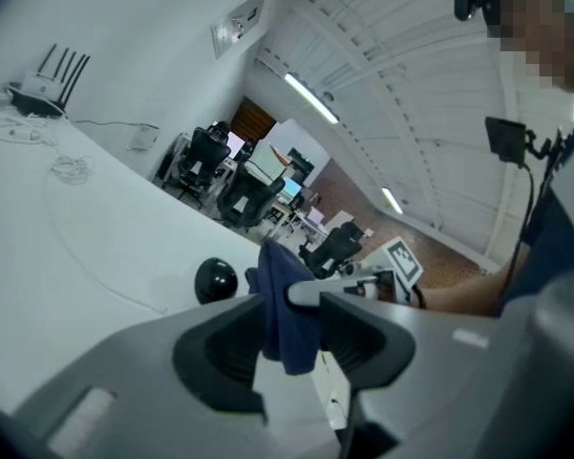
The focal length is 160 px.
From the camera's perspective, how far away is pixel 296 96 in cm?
277.8

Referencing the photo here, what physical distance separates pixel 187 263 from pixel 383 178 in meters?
4.818

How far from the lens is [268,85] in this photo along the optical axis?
264.0 centimetres

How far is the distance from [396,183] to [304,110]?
2.946 metres

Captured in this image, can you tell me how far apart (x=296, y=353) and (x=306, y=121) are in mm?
4051

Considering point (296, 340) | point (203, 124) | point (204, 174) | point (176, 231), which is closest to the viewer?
point (296, 340)

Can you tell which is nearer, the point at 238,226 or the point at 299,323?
the point at 299,323

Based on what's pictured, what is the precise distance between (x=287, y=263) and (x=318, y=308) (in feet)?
0.186

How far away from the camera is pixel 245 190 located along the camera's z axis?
4.954 ft

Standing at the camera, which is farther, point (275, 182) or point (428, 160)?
point (428, 160)

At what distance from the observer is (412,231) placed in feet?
13.076

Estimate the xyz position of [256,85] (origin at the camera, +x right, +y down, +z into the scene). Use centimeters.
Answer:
(-69.9, -327.7, 274.5)

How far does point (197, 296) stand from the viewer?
15.1 cm

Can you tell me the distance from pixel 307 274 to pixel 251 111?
17.823ft

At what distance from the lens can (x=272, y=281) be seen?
15.4 cm

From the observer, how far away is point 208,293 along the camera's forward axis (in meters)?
0.154

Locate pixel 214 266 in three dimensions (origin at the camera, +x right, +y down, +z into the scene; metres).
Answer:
(-0.081, 0.043, 0.168)

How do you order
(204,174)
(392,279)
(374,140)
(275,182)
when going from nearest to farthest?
(392,279)
(275,182)
(204,174)
(374,140)

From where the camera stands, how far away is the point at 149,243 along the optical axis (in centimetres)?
24.2

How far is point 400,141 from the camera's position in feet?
7.247

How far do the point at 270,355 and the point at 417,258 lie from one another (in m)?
5.011

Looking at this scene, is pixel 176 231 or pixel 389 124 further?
pixel 389 124

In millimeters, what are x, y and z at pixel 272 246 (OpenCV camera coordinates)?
(-16, 20, 178)
